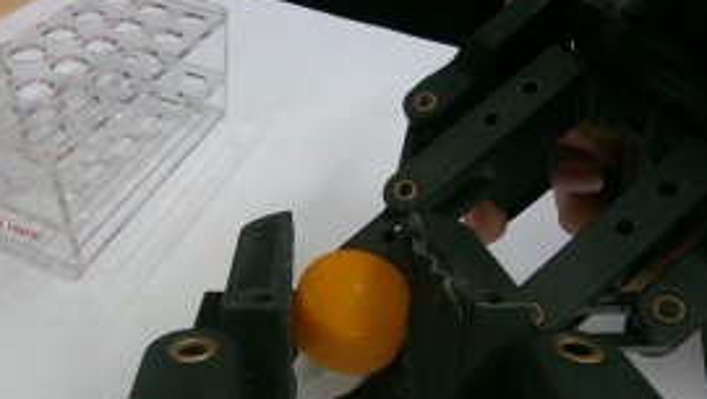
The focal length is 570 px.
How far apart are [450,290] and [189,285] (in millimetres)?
207

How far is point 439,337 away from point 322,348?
0.064 ft

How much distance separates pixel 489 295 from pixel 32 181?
9.52 inches

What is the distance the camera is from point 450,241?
0.300 ft

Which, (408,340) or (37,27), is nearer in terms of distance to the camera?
(408,340)

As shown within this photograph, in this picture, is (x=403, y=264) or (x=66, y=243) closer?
(x=403, y=264)

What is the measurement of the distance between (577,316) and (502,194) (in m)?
0.044

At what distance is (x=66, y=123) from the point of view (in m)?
0.233

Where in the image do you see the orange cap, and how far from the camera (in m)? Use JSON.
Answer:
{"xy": [348, 314], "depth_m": 0.090}

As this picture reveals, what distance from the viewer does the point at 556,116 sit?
13.3 centimetres

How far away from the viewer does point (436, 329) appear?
0.083 metres

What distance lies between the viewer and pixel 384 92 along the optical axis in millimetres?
420

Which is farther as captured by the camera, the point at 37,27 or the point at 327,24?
the point at 327,24

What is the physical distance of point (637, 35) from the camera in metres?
0.121

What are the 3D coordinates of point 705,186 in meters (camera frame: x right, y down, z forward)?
(0.063, -0.002, 0.109)

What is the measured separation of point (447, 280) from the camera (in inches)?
3.22

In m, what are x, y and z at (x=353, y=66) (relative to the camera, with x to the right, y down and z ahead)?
(-0.001, -0.100, 0.441)

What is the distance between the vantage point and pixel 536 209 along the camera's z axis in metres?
0.345
